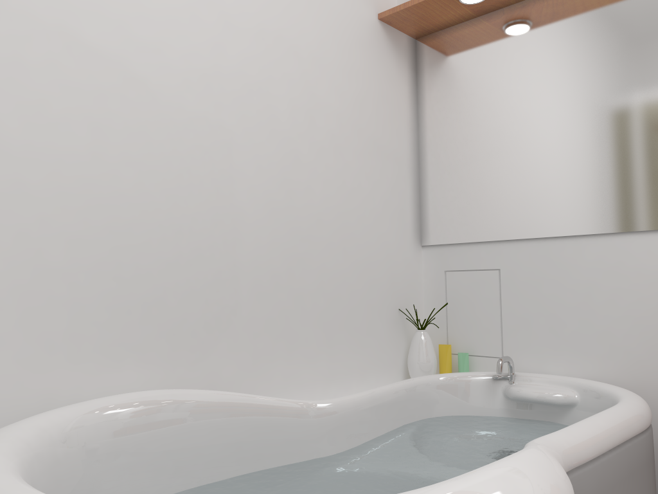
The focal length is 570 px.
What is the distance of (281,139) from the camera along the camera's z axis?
1821 mm

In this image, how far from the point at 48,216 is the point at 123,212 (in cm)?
18

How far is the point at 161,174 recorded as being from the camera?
150 cm

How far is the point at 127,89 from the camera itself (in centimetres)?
144

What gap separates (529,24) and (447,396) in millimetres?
1381

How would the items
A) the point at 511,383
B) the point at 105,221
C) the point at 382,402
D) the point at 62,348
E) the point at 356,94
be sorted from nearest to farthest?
the point at 62,348, the point at 105,221, the point at 382,402, the point at 511,383, the point at 356,94

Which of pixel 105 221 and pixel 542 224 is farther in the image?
pixel 542 224

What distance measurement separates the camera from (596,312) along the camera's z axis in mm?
1911

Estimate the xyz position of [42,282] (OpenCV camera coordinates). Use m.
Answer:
(-0.63, 0.08, 1.26)

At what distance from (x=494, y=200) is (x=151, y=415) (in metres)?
1.47

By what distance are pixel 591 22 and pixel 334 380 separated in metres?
1.51

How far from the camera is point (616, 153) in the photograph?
1.88 m

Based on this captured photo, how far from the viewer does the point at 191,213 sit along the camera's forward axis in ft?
5.11

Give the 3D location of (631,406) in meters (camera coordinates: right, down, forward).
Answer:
(0.78, 0.41, 1.47)

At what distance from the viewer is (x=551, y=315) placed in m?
2.01

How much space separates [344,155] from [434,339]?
85 cm

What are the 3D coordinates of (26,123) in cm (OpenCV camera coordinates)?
(-67, -27, 126)

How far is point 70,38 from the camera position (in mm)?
1338

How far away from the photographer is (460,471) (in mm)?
1395

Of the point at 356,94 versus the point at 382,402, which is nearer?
the point at 382,402

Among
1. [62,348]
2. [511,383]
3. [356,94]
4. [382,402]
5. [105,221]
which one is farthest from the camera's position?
[356,94]

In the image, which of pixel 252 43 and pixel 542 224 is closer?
pixel 252 43

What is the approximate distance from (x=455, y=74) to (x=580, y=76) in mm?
498
